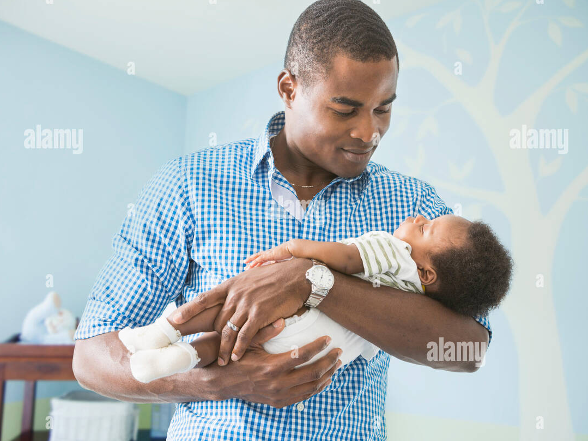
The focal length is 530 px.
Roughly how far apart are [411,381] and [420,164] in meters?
1.26

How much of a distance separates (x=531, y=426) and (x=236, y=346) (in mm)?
2226

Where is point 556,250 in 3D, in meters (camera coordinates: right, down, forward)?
(1.28, 0.15, 2.60)

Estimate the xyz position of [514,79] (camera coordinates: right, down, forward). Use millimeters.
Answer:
(1152, -733, 2801)

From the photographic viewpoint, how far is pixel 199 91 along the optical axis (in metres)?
4.60

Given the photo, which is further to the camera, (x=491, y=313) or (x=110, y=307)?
(x=491, y=313)

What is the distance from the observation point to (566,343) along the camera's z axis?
2533 mm

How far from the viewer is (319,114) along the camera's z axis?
1.14 metres

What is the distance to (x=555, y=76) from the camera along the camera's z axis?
267cm

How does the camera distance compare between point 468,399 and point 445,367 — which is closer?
point 445,367

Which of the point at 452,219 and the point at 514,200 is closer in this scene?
the point at 452,219

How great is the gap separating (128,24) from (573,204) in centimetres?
288

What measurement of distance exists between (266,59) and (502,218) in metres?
2.15

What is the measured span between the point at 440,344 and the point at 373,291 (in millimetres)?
160

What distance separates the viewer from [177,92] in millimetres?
4627

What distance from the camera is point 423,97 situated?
3161mm

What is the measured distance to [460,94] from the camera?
2988mm

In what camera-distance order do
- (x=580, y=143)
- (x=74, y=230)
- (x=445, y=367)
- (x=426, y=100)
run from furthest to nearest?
(x=74, y=230) > (x=426, y=100) > (x=580, y=143) > (x=445, y=367)

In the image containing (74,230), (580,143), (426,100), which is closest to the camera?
(580,143)

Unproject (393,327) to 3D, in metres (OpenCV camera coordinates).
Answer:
(0.18, 0.19, 0.96)

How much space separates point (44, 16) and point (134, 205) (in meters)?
2.92

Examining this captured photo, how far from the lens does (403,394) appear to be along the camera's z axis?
3.07 m

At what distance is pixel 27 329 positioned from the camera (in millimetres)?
3176
